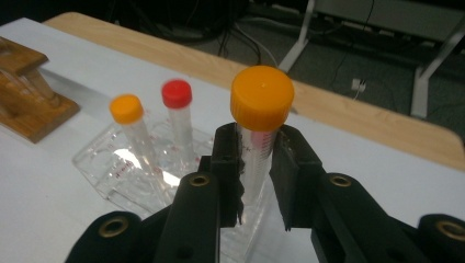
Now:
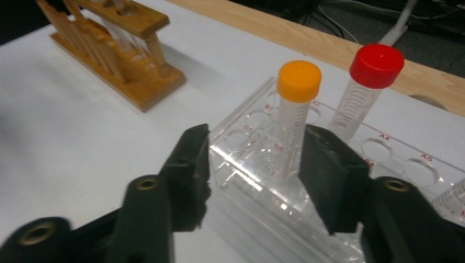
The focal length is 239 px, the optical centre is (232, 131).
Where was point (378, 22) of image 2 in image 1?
[286, 37]
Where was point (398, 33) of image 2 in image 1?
[301, 46]
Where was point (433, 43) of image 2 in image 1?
[328, 52]
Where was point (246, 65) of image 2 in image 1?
[138, 89]
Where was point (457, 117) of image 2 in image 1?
[297, 117]
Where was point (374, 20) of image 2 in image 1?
[282, 35]
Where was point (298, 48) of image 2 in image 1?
[189, 70]
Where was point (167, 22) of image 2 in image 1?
[46, 60]
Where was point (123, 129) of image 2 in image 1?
[11, 162]
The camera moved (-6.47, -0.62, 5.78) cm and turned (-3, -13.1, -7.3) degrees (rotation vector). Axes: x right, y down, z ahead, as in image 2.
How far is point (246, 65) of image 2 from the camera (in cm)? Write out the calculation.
Match in image 1: (138, 89)
Lens distortion: small
With the camera's turn undone = (138, 89) rotated by (3, 13.1, 7.3) degrees = (202, 71)
Shift in x = 202 - 246 = -44 px
Pixels from centre = 202 - 232 = -30 px
Depth = (focal length · move right - pixels from centre · move ahead) / shift = (239 · (-6.47) - (-30) · 5.78) / (-44) = (-1546.33 - (-173.4)) / (-44) = -1372.93 / (-44) = 31.2 cm
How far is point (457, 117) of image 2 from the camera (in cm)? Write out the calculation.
Match in image 1: (297, 117)
Lens distortion: small
With the camera's turn undone = (297, 117) rotated by (3, 13.1, 7.3) degrees = (363, 115)
Shift in x = 363 - 457 = -94 px
Pixels from centre = 363 - 232 = 131 px
Depth = (focal length · move right - pixels from centre · move ahead) / shift = (239 · (-6.47) - 131 · 5.78) / (-94) = (-1546.33 - 757.18) / (-94) = -2303.51 / (-94) = 24.5 cm
